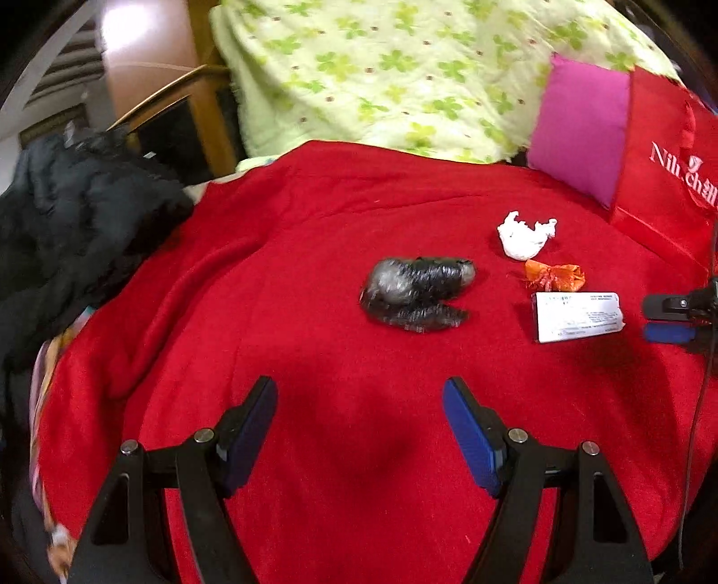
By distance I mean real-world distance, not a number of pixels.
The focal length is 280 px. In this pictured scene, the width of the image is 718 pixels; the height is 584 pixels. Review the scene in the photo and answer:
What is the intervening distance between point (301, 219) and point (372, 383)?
0.339 metres

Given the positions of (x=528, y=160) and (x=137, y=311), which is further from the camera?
(x=528, y=160)

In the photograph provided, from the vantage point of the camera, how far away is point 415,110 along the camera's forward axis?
0.670 m

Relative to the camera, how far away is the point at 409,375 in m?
0.221

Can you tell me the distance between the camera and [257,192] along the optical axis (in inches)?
17.91

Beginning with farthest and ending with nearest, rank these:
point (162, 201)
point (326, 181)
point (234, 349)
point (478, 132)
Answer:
point (478, 132) > point (326, 181) > point (162, 201) > point (234, 349)

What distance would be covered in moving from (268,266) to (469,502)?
35.9 centimetres

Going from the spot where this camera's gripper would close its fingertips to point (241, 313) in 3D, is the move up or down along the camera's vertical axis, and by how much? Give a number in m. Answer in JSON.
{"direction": "up", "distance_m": 0.028}

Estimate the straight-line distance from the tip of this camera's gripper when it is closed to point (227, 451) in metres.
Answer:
0.075

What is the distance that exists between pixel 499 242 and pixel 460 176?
0.270 metres

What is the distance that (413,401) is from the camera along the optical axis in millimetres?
205

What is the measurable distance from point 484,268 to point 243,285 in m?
0.306

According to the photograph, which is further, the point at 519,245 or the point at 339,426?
the point at 519,245

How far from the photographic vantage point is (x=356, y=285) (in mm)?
311

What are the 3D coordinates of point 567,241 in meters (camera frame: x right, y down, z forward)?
(0.308, -0.098, 0.309)

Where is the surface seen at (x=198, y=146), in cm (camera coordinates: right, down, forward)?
(-49.6, -50.2, 64.1)

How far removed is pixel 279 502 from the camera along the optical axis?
0.161 meters

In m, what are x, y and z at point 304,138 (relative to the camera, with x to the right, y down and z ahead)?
(-0.176, -0.556, 0.768)

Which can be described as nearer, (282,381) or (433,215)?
(282,381)

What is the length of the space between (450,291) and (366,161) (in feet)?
1.302

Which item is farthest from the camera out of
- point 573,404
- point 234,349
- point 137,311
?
point 137,311

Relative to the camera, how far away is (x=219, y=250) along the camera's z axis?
38.3 centimetres

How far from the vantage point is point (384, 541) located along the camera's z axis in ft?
0.446

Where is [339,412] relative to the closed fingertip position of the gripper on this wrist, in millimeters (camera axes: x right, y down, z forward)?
(-14, 48, 77)

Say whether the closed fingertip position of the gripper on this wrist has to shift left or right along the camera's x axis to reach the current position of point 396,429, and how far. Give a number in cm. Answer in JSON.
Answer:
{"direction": "right", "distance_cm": 2.9}

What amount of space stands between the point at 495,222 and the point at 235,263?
402 millimetres

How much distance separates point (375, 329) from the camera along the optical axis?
0.262 metres
